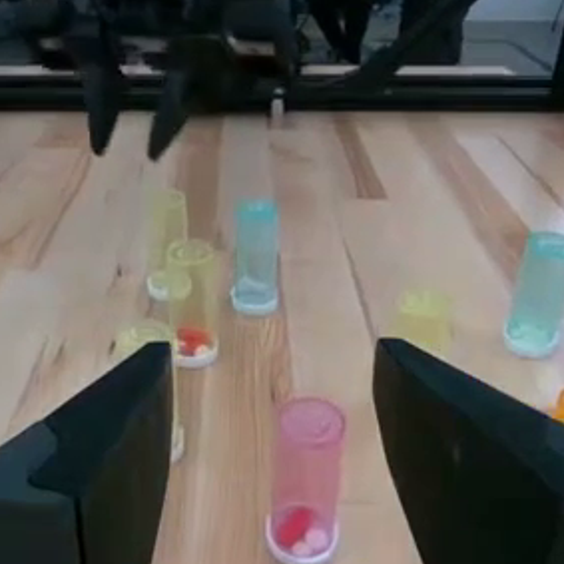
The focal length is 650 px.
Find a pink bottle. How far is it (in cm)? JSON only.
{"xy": [307, 479], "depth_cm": 21.3}
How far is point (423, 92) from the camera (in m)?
0.68
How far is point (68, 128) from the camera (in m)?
0.64
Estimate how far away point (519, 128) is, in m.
0.63
